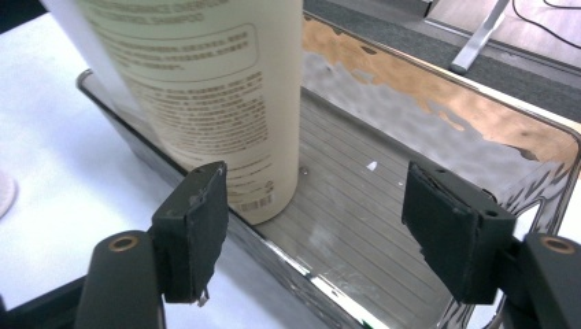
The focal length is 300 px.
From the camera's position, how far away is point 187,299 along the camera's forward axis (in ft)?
0.238

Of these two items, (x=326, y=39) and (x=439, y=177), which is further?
(x=326, y=39)

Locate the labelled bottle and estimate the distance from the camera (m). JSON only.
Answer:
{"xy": [211, 88], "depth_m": 0.100}

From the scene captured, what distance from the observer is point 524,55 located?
1.262m

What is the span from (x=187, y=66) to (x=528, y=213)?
0.615ft

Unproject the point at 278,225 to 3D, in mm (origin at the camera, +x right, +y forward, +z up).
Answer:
(-7, 214, -43)

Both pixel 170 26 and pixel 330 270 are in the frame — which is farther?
pixel 330 270

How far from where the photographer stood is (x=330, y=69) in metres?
0.247

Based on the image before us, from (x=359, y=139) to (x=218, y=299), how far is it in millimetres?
163

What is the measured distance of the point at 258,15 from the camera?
0.286ft

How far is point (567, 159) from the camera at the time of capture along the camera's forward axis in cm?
15.8

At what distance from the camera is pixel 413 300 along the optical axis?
0.610 feet

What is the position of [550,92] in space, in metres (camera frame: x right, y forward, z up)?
(1.017, 1.150, 0.283)

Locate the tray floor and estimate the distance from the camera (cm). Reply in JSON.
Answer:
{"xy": [356, 178], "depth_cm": 23.4}

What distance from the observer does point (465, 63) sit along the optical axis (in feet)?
3.945

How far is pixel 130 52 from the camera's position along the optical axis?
91 millimetres

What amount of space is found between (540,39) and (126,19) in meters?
1.782

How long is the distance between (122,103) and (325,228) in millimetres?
152

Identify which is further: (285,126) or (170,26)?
(285,126)
